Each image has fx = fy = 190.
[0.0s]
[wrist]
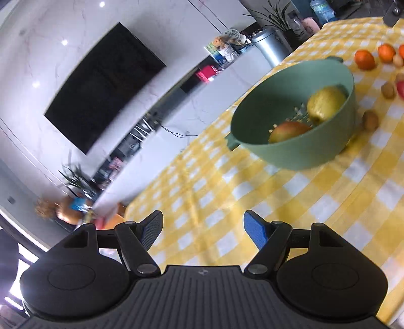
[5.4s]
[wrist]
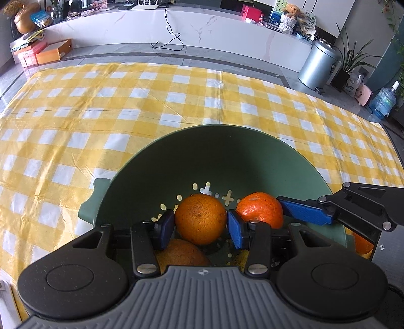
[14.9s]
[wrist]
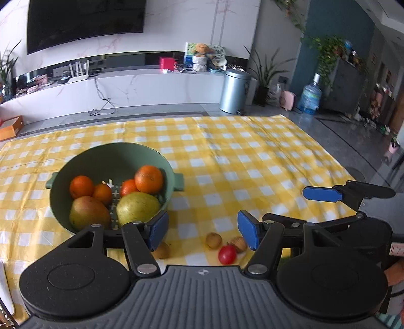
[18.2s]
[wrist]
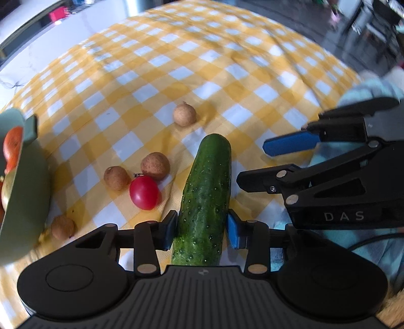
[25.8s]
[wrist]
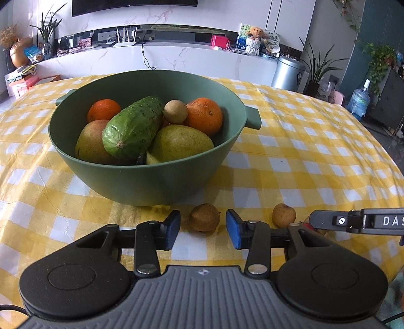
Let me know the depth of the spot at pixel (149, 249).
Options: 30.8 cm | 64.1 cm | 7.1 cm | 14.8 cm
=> 7.1 cm
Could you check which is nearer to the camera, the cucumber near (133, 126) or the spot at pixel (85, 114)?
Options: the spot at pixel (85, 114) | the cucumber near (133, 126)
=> the cucumber near (133, 126)
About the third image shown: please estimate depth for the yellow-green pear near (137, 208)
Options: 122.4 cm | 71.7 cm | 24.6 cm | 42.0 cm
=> 24.6 cm
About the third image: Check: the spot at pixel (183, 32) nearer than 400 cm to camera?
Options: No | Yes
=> Yes
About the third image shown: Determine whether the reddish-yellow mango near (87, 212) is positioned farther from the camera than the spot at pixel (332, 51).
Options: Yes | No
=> No
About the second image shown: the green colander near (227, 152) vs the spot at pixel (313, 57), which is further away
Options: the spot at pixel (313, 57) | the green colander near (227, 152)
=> the spot at pixel (313, 57)
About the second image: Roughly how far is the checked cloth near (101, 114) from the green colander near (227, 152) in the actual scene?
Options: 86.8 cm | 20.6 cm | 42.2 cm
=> 20.6 cm
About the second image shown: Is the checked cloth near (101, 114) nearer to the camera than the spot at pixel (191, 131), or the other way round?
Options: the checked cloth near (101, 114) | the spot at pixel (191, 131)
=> the spot at pixel (191, 131)
